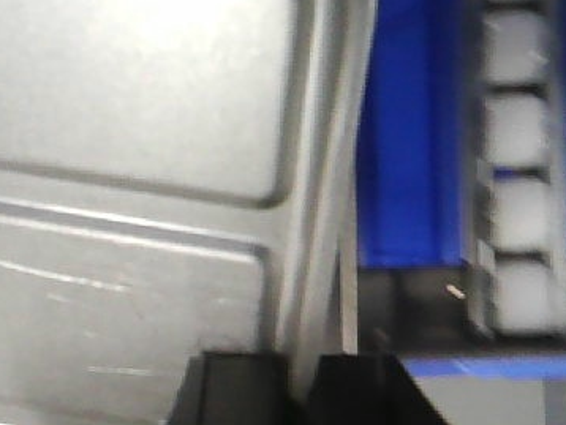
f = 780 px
[request] In this image, is the white roller track at (517, 84) over 6 inches away from the camera? Answer in JSON.
[reply] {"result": true}
[request] In this image, is point (494, 289) over 30 inches away from the camera? Answer in JSON.
[reply] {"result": false}
[request] In this image, is point (291, 346) over 10 inches away from the camera? Answer in JSON.
[reply] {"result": false}
[request] In this image, is point (335, 422) over 1.6 inches away from the camera? Answer in JSON.
[reply] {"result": true}
[request] In this image, is point (470, 187) over 30 inches away from the camera? Answer in JSON.
[reply] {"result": false}
[request] In this image, is point (32, 286) over 3.9 inches away from the camera? Answer in JSON.
[reply] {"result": true}
[request] Judging by depth only, is point (366, 372) nearer to the viewer than point (470, 266)? Answer in JSON.
[reply] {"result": true}
